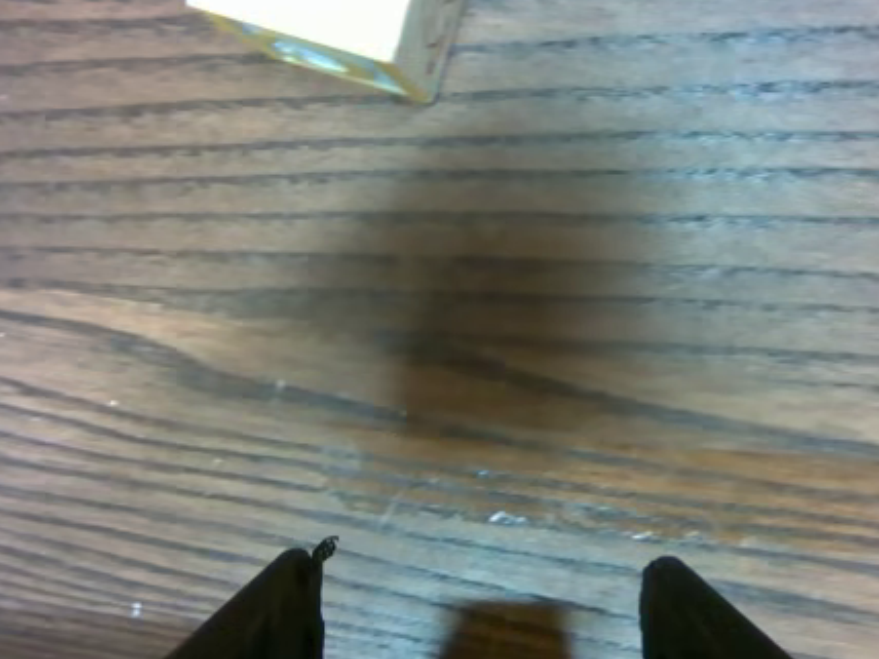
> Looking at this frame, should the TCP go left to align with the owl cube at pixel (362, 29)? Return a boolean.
True
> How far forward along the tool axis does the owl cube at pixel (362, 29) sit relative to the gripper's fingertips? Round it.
About 2 cm.
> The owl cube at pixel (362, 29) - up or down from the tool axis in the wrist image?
Up.
